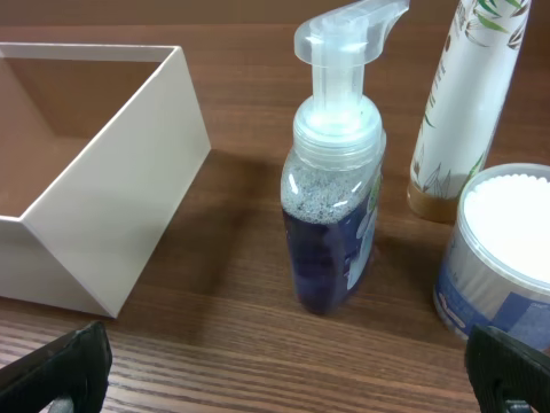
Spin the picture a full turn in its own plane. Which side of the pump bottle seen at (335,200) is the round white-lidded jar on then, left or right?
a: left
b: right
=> b
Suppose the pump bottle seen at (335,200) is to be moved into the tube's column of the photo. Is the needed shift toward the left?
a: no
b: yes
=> a
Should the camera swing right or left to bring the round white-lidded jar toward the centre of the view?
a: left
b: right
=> b
